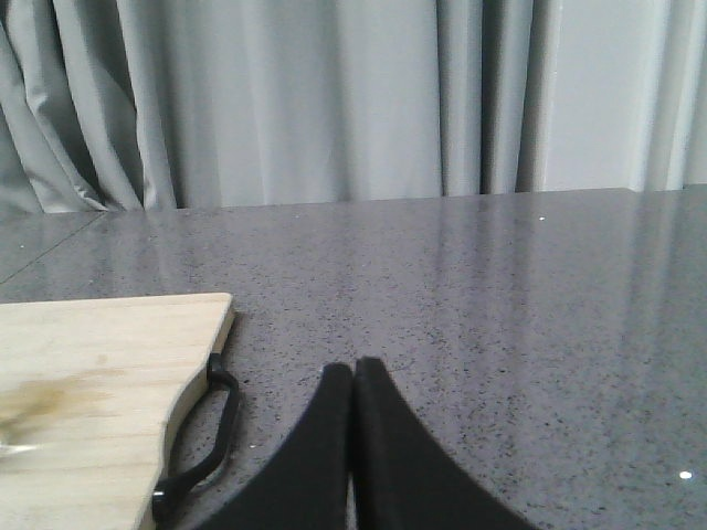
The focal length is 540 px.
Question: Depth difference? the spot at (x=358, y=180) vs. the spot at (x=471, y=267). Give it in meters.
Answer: 0.241 metres

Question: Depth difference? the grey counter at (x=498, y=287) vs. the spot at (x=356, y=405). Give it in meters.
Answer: 0.333 metres

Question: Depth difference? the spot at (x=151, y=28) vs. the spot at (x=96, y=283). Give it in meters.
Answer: 0.169 metres

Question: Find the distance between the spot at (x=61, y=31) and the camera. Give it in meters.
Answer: 0.612 metres

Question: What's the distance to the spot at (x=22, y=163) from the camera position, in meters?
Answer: 0.682 metres

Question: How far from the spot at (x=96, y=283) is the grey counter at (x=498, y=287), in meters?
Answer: 0.338 metres

